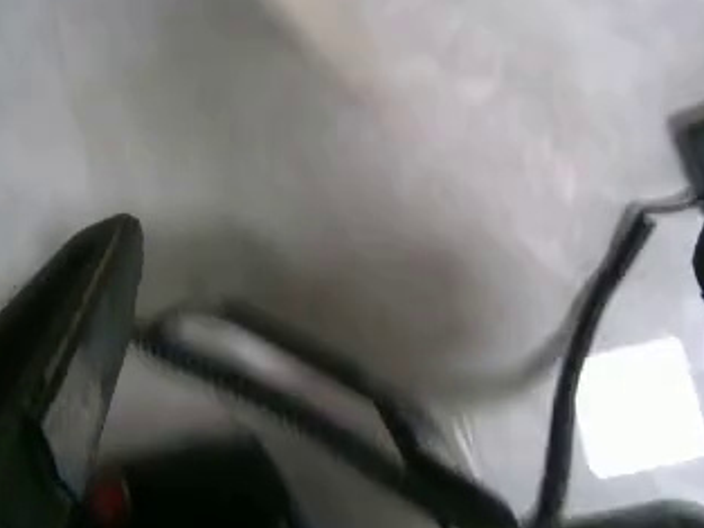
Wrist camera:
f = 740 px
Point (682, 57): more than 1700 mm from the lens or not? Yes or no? no
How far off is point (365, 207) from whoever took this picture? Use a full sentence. Along the camera's viewing axis, point (365, 207) is 752 mm out.
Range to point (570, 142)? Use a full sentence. From where the picture was taken, point (570, 142) is about 748 mm away.
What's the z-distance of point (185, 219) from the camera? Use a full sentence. The depth at point (185, 219) is 784 mm.
